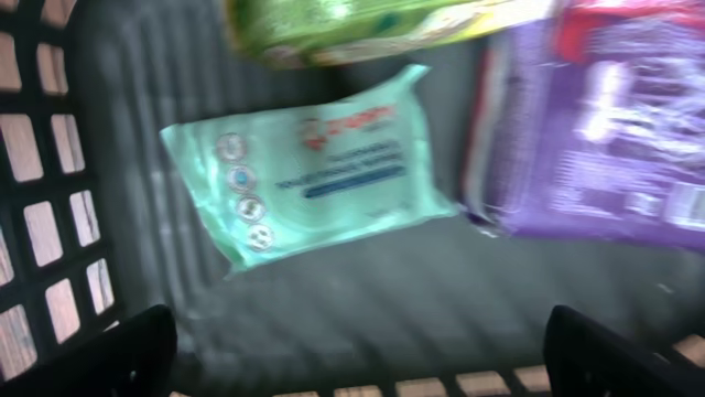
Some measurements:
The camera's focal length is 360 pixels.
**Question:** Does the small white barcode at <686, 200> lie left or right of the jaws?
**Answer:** Right.

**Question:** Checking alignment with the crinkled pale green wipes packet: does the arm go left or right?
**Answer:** Left.

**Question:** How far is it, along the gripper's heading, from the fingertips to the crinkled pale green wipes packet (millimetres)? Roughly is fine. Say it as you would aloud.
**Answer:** Ninety-one millimetres.

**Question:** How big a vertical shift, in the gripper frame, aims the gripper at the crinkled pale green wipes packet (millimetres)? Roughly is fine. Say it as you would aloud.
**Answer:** Five millimetres up.

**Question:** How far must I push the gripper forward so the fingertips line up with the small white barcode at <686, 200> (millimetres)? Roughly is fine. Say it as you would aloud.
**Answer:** Sixty-four millimetres.

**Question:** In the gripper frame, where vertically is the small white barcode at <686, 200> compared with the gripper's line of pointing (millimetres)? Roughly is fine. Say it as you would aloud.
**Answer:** Six millimetres up.

